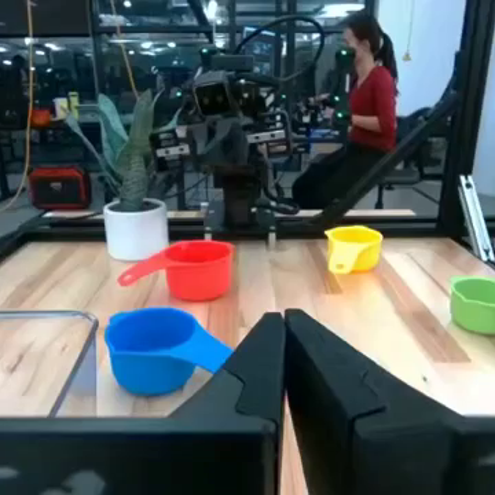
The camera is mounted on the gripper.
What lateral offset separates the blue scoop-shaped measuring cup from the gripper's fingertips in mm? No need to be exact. 71 millimetres left
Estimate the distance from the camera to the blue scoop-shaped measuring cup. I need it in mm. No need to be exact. roughly 397 millimetres
